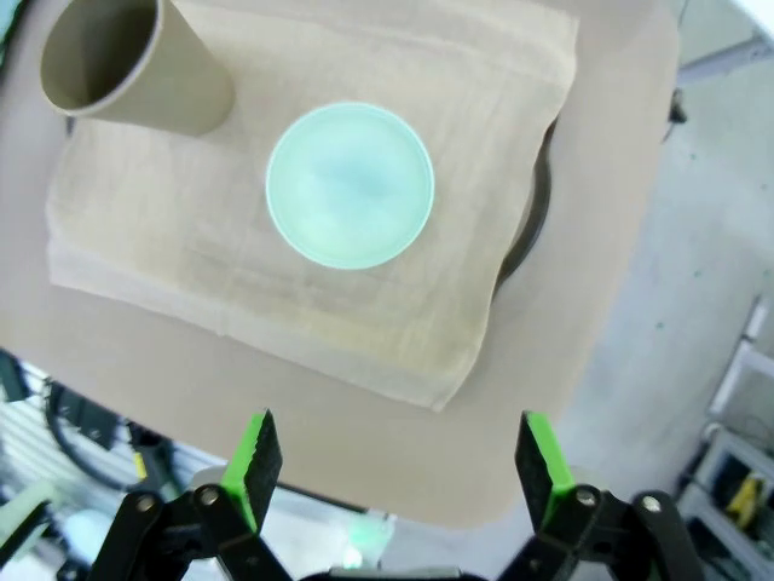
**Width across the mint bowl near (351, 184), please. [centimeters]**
11.3 centimeters.

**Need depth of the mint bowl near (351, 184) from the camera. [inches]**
11.9 inches.

